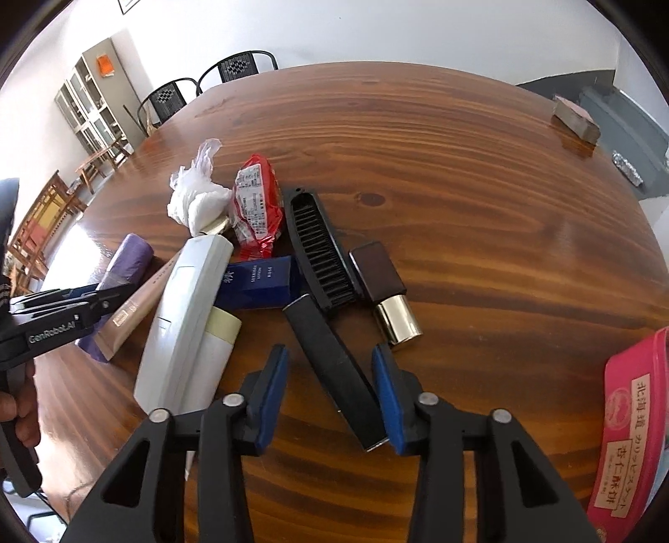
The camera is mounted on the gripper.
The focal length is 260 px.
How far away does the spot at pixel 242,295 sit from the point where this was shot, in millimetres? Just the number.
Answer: 138
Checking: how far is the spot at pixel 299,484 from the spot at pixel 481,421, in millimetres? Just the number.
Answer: 93
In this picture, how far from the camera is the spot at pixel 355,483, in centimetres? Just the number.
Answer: 9.8
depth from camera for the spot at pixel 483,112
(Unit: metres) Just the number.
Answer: 0.253
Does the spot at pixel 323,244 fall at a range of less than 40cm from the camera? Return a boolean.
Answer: true
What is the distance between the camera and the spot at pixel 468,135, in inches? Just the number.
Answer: 8.7
